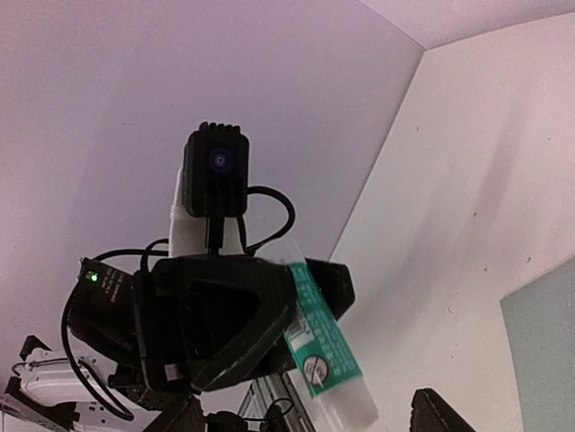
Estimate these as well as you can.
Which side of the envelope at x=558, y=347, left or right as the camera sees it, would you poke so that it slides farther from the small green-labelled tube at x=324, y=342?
left

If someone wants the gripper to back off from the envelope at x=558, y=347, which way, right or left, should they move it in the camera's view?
left

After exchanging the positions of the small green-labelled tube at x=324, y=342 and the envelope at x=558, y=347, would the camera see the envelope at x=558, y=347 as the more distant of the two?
no

